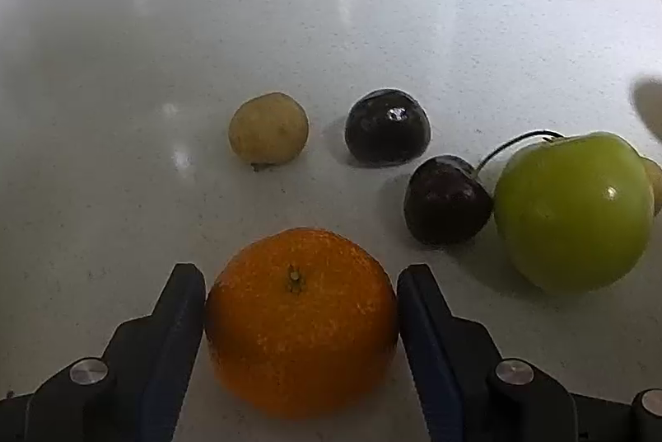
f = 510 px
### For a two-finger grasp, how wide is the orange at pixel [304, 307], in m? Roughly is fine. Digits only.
0.04

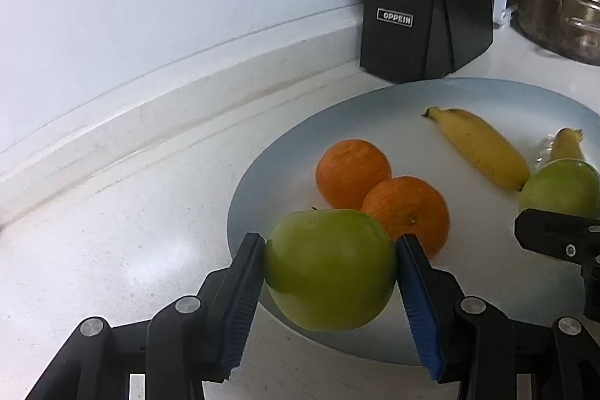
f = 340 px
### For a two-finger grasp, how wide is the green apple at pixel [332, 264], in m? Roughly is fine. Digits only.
0.04

